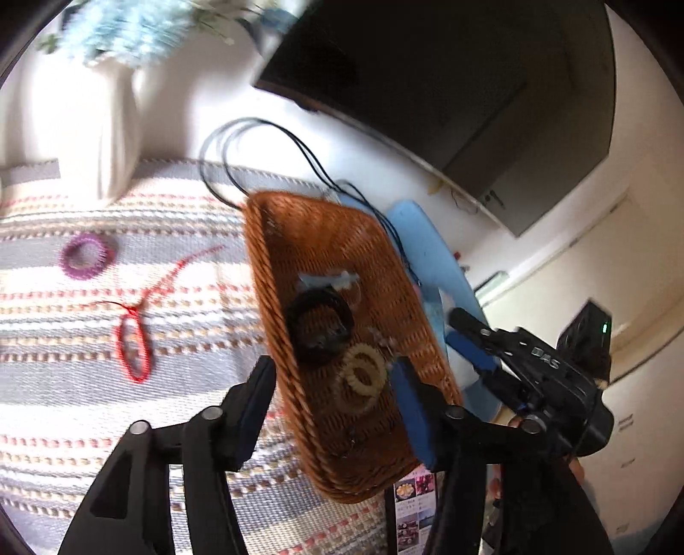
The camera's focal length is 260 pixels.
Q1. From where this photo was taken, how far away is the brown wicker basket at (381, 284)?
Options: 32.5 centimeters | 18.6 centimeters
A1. 32.5 centimeters

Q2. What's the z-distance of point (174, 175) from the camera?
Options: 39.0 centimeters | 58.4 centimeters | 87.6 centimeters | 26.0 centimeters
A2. 26.0 centimeters

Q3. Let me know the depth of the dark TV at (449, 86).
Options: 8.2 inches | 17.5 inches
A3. 8.2 inches

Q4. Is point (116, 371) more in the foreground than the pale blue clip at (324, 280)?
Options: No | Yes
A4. Yes

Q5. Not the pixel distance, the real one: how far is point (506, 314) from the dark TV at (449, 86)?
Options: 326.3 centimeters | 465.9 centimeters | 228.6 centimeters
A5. 228.6 centimeters

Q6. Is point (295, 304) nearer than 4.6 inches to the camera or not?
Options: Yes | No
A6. No

